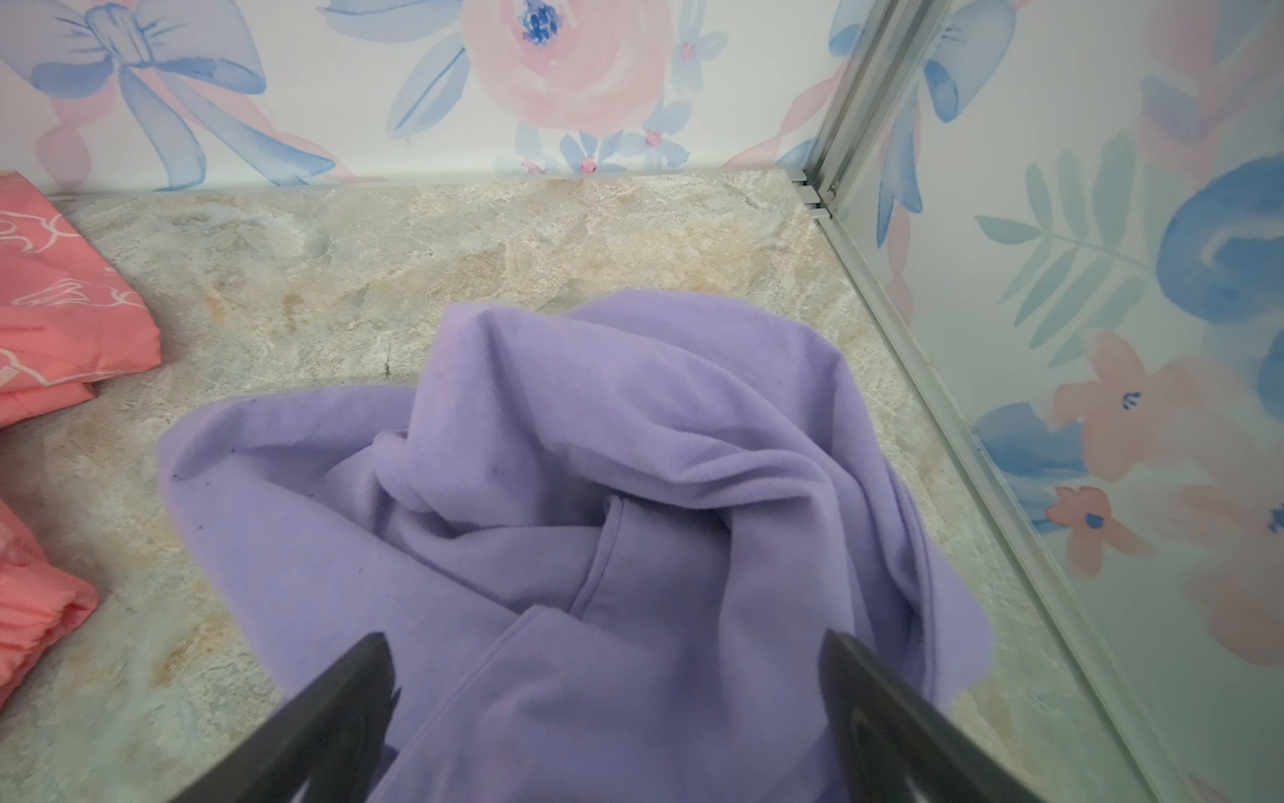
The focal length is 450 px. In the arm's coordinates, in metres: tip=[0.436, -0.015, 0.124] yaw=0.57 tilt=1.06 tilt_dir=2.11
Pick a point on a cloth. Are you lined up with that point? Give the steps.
Cloth: pixel (626, 486)
Where the gripper would land, going straight down: (586, 690)
Offset right in the image ≈ 0.010 m
Offset up in the image ≈ 0.052 m
Image right, in the arm's axes = (cos(yaw), sin(yaw)) = (cos(0.57), sin(0.57)) = (0.842, 0.540)
Image up, in the arm's axes = (-sin(yaw), cos(yaw)) = (-0.540, 0.842)
Move = offset right * image right + offset up * image up = 0.010 * (0.842, 0.540) + 0.052 * (-0.540, 0.842) = (-0.020, 0.049) m
New position = tip + move = (0.436, -0.015) + (-0.020, 0.049) = (0.416, 0.034) m
Length of the move = sqrt((-0.020)^2 + 0.049^2) = 0.053 m
Lined up (within 0.02 m)? 0.053 >= 0.02, so no
